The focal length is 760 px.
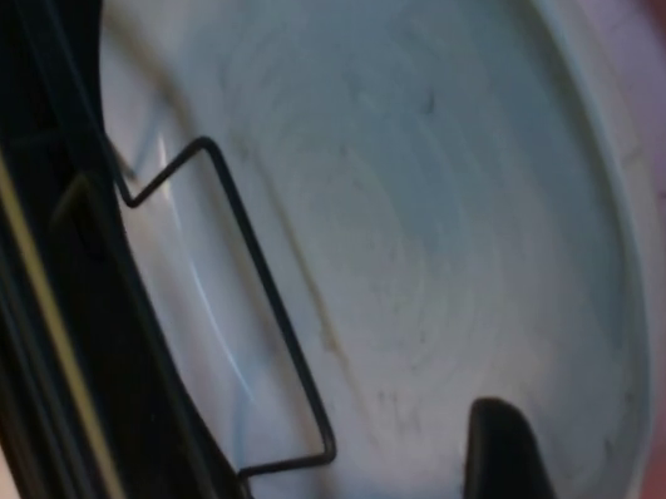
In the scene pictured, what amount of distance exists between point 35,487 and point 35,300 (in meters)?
0.06

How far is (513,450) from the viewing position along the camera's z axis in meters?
0.10

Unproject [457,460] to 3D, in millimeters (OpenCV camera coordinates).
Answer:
(31, 53, 191)

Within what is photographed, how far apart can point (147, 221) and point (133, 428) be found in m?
0.07

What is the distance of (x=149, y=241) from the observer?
248 millimetres

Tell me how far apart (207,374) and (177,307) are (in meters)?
0.02

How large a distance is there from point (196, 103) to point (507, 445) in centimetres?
15.7

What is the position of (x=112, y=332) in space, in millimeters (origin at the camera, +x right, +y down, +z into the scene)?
(-73, 28, 252)

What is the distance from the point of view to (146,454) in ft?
0.81

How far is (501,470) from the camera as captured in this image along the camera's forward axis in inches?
3.58

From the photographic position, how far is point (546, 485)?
88mm

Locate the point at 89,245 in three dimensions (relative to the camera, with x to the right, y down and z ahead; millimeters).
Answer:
(-82, -1, 254)

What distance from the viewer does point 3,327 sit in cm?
23.8

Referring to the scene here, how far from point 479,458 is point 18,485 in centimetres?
19.8

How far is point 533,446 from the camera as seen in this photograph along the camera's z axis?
97 mm

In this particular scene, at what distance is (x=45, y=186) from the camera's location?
0.25m

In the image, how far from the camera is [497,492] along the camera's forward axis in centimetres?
8.6
